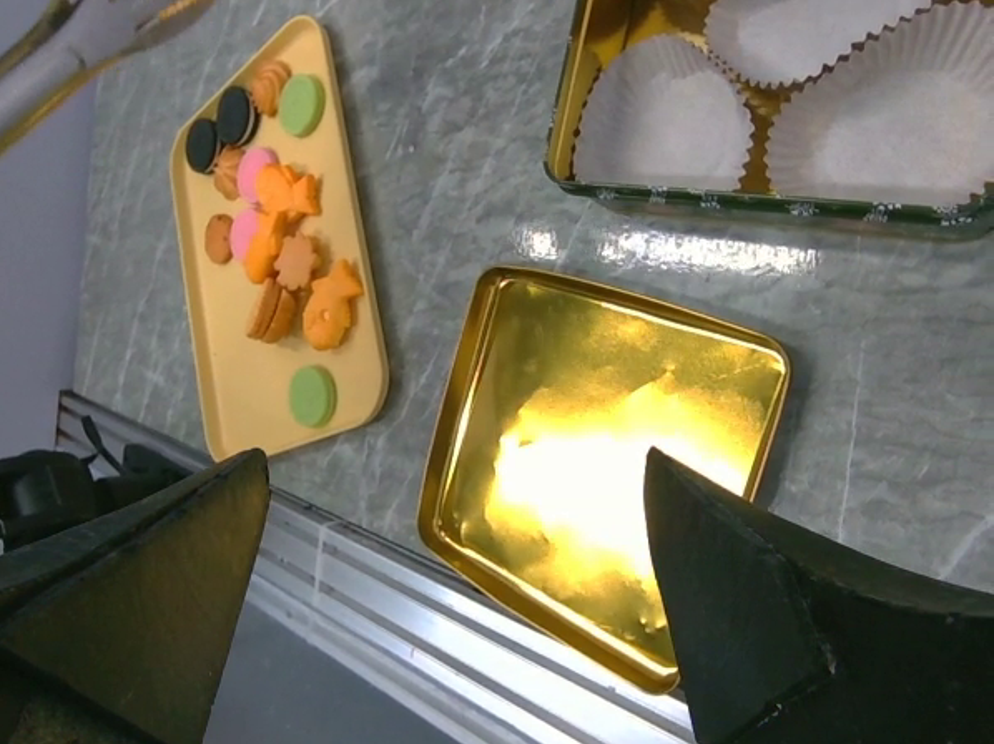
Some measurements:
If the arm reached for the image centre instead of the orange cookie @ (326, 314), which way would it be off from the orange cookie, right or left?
right

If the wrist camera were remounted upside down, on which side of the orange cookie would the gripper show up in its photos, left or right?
left

